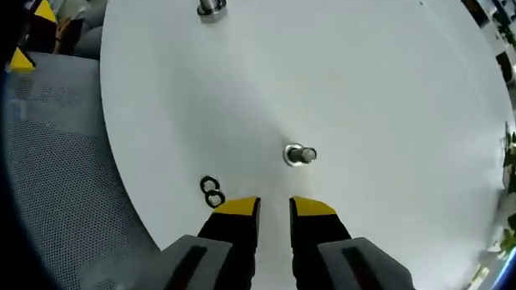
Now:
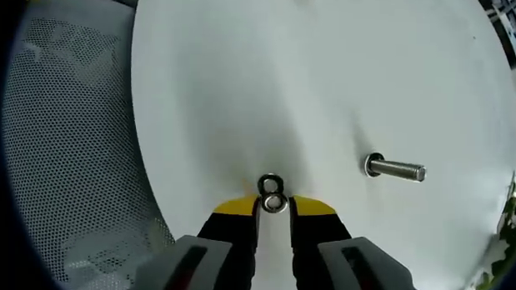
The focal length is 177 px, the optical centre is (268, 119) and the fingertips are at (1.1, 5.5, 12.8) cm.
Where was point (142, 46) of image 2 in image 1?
[108, 93]
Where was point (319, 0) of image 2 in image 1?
[234, 21]
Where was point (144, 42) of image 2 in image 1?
[109, 89]
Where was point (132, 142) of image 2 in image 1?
[114, 174]
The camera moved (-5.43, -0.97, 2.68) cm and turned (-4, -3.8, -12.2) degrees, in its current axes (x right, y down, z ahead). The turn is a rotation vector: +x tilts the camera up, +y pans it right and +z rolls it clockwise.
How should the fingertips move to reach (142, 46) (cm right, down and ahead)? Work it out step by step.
Same point in image 1: (108, 93)
Lens distortion: too large to triangulate
Depth: about 14.4 cm
Right of the camera: about -13.8 cm
Down from the camera: about -8.0 cm
Offset = (right, down, depth) - fingertips = (-13.8, -8.0, 14.4) - (1.1, 5.5, 12.8) = (-14.9, -13.5, 1.6) cm
Would closing now pinch that exact spot? no
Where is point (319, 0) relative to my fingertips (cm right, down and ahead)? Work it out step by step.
Same point in image 1: (234, 21)
Lens distortion: too large to triangulate
Depth: about 14.2 cm
Right of the camera: about 5.1 cm
Down from the camera: about -11.9 cm
Offset = (right, down, depth) - fingertips = (5.1, -11.9, 14.2) - (1.1, 5.5, 12.8) = (4.0, -17.4, 1.4) cm
Would closing now pinch that exact spot? no
